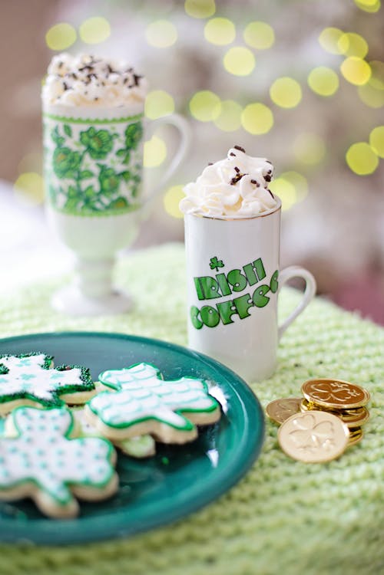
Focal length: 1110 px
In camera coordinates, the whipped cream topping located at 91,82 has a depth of 73.4 cm.
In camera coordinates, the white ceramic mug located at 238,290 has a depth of 65.6 cm.
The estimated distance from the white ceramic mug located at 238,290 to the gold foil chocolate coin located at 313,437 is 10.5 cm.
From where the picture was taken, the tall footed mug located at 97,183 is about 75.8 cm away.
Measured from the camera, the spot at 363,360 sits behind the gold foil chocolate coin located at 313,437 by 10.7 cm.
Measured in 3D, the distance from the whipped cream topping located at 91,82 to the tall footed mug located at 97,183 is 6.9 cm.
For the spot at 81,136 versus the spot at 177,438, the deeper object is the spot at 81,136.
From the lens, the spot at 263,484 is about 57.5 cm away.
